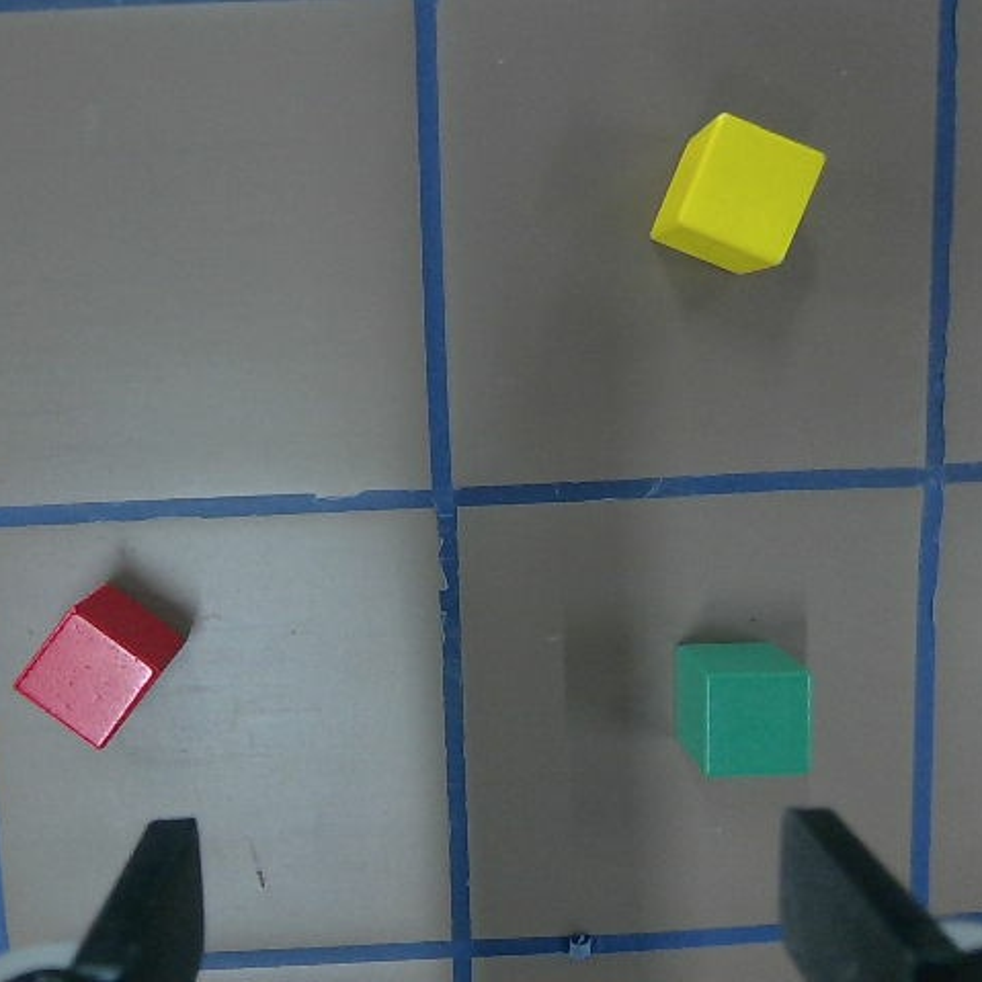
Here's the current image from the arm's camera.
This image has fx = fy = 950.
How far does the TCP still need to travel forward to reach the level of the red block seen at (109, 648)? Depth-wise, along the approach, the red block seen at (109, 648) lies in front of the fingers by 10.6 in.
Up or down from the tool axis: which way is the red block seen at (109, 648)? For pointing at the red block seen at (109, 648), the required vertical shift in the gripper frame is down.
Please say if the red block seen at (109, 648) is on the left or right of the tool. To grasp the red block seen at (109, 648), the jaws have to slide left.
